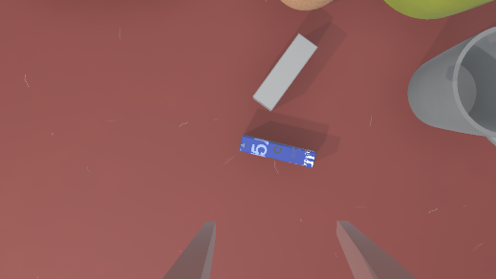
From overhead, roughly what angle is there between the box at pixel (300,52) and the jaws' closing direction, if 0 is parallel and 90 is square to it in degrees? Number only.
54
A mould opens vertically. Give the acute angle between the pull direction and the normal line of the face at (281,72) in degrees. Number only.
0
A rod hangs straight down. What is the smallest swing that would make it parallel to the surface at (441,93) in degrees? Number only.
3
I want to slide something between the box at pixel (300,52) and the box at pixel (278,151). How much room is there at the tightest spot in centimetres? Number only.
2.6
